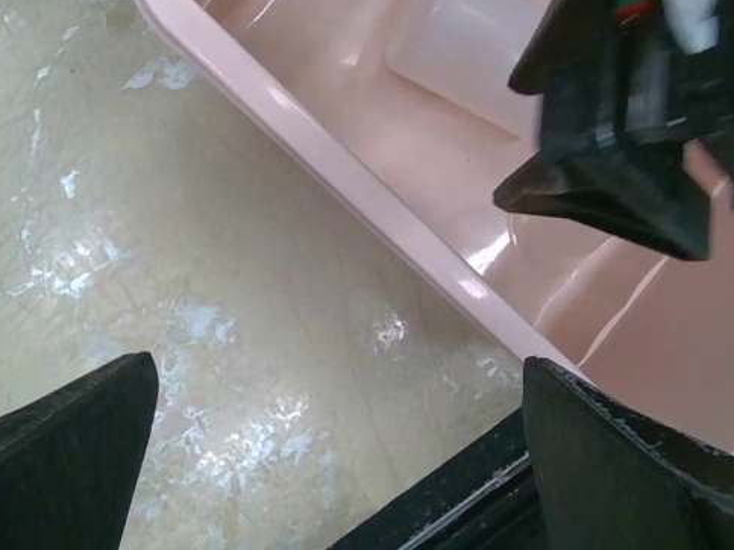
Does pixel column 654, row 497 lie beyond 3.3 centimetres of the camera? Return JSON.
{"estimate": true}
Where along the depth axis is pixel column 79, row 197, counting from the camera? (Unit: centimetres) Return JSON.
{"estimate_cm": 31.0}
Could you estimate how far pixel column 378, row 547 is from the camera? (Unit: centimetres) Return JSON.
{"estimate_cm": 38.0}
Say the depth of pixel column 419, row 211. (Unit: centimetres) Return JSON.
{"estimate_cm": 34.5}
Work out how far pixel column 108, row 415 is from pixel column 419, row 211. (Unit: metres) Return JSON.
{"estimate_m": 0.245}
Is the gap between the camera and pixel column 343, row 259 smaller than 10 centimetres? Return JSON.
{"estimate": false}
